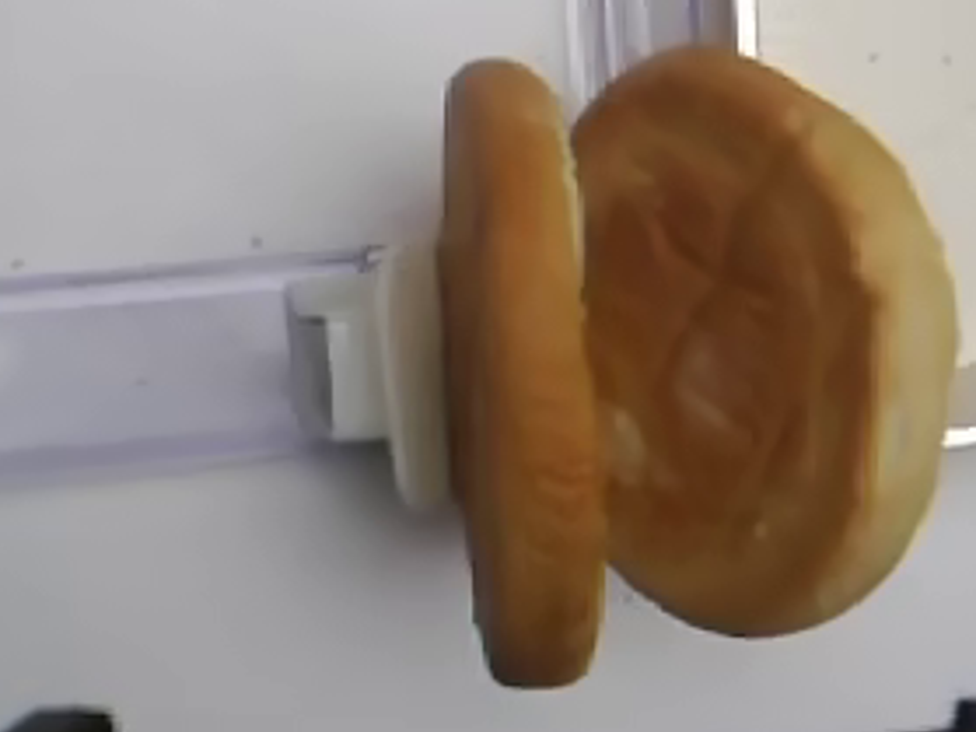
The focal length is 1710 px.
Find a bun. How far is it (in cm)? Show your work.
Position in the image: (767, 274)
Edge pixels: (753, 59), (793, 629)
Apparent span = sqrt((793 - 753)^2 + (629 - 59)^2) = 571 px
Actual span: about 8.2 cm
Depth = focal length * actual span / apparent span = 1710 * 8.2 / 571 = 24.6 cm
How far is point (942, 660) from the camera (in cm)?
32.8
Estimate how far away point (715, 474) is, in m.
0.257
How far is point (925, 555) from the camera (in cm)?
32.5
